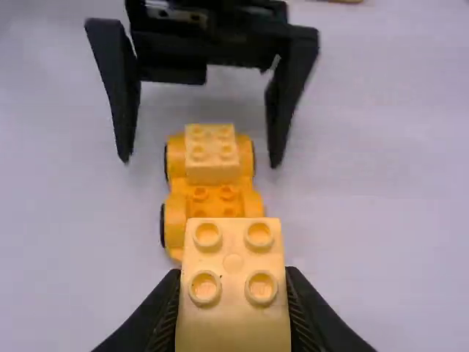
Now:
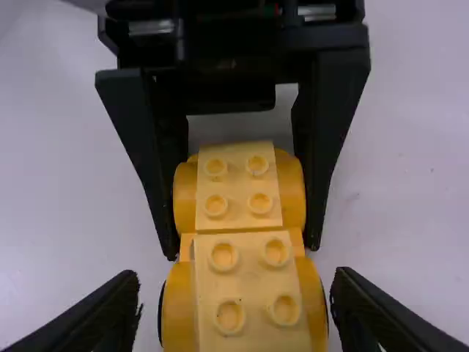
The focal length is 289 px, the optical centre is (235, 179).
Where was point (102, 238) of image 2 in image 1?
[74, 182]
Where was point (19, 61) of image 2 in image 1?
[14, 54]
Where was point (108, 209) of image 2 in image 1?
[81, 164]
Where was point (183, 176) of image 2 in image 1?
moved
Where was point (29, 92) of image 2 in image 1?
[22, 78]
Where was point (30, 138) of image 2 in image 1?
[20, 110]
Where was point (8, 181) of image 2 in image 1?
out of view
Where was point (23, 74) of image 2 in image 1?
[18, 64]
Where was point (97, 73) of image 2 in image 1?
moved
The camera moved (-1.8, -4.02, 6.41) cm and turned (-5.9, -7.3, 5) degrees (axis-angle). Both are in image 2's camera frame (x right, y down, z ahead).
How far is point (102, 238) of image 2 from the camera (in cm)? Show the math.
In image 1: (74, 182)
Lens distortion: small
Without the rotation = (74, 182) rotated by (5.9, 7.3, -5) degrees = (119, 165)
Parallax in y = 165 − 238 = -73 px
Pixels from centre = 165 − 179 = -14 px
Depth = (focal length × move down − pixels from centre × move ahead) / parallax = (289 × (-4.02) − (-14) × 6.41) / (-73) = (-1161.78 − (-89.74)) / (-73) = -1072.04 / (-73) = 14.7 cm
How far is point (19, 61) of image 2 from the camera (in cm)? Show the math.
In image 1: (14, 54)
Lens distortion: small
Without the rotation = (14, 54) rotated by (5.9, 7.3, -5) degrees = (49, 48)
Parallax in x = 49 − 19 = 30 px
Pixels from centre = 49 − 235 = -186 px
Depth = (focal length × move right − pixels from centre × move ahead) / parallax = (289 × (-1.8) − (-186) × 6.41) / 30 = (-520.2 − (-1192.26)) / 30 = 672.06 / 30 = 22.4 cm
